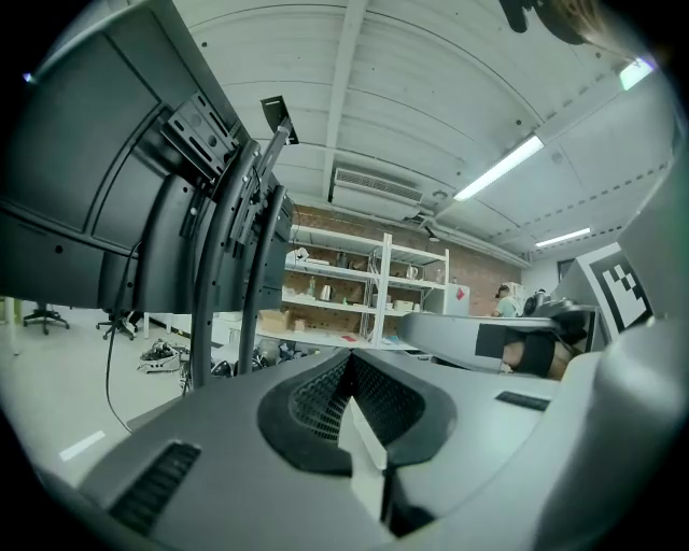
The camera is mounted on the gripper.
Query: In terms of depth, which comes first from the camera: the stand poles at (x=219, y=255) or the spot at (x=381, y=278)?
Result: Closer: the stand poles at (x=219, y=255)
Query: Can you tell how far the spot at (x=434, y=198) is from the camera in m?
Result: The spot at (x=434, y=198) sits about 2.41 metres away.
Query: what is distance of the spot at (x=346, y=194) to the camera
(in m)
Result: It's 2.23 metres away.
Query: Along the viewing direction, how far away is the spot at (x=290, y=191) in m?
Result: Maybe 2.65 metres.
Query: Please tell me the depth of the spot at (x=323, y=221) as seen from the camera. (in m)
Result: It's 2.64 metres away.
